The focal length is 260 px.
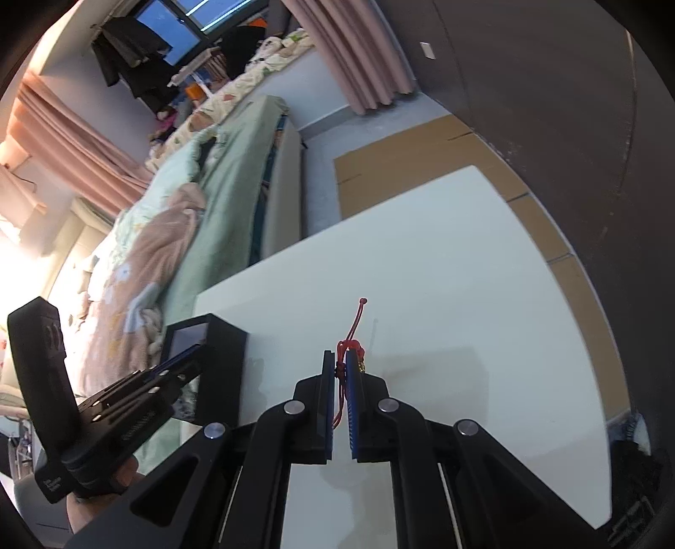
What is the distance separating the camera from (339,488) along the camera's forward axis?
0.163 meters

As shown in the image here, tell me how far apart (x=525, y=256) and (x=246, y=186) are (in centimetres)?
70.3

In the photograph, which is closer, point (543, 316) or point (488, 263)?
point (543, 316)

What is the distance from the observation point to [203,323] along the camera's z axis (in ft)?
0.883

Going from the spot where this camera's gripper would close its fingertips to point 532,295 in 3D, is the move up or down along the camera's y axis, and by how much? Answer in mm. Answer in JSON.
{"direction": "up", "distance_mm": 32}

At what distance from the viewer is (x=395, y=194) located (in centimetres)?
92.5

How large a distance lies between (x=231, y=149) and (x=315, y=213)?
1.519ft

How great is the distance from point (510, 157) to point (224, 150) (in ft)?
3.458

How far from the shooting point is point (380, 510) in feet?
0.461

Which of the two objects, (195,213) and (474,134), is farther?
(474,134)

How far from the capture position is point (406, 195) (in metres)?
0.271

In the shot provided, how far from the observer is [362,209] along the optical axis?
3.185 feet

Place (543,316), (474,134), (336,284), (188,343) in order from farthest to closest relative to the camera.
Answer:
(474,134), (188,343), (336,284), (543,316)

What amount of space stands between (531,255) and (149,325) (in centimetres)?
58.0

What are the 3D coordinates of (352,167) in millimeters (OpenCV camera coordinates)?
(70, -584, 1148)

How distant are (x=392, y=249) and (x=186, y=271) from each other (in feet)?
1.425

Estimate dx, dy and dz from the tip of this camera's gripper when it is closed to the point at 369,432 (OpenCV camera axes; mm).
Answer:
(8, 5, -63)

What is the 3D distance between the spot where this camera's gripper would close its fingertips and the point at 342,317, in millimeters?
112

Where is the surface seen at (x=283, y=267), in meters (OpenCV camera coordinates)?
(-0.067, -0.028, 0.316)

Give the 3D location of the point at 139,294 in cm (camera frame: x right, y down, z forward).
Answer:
(-41.9, 1.1, 43.0)

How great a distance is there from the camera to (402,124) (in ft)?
3.776

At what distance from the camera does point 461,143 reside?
2.897ft

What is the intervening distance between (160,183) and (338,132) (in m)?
1.117

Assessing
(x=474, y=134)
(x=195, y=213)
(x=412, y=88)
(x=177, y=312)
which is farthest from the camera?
(x=412, y=88)

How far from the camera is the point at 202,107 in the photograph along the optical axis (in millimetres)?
1230

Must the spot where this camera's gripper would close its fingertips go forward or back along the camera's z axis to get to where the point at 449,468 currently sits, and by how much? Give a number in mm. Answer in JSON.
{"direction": "back", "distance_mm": 76}

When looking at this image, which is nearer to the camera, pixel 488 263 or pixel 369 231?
pixel 488 263
